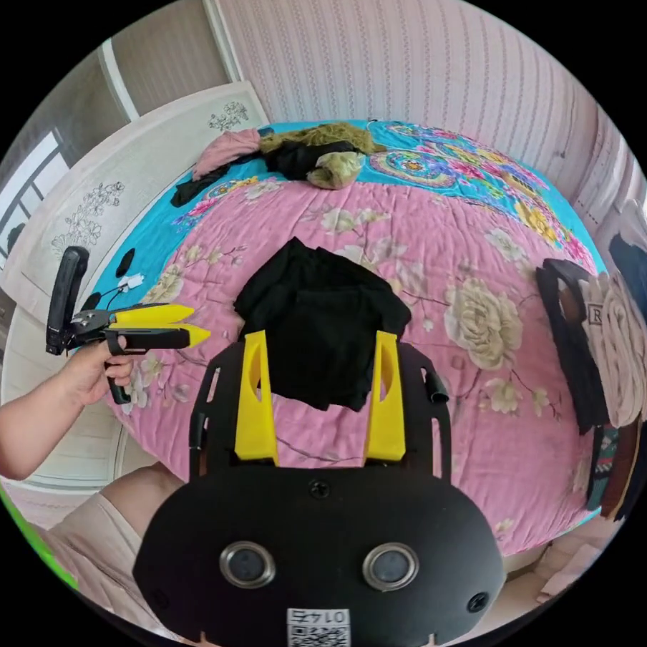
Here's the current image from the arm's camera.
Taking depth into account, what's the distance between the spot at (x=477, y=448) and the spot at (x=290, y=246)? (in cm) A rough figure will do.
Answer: Approx. 44 cm.
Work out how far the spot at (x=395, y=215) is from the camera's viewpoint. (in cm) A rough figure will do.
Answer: Approx. 40 cm.
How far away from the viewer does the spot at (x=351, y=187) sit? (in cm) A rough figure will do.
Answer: Approx. 47 cm.
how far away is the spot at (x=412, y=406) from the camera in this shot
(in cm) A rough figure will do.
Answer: Approx. 7 cm.
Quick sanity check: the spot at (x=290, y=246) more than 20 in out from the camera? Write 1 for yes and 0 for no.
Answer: 0
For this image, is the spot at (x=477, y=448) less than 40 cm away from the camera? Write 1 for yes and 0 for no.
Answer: 1
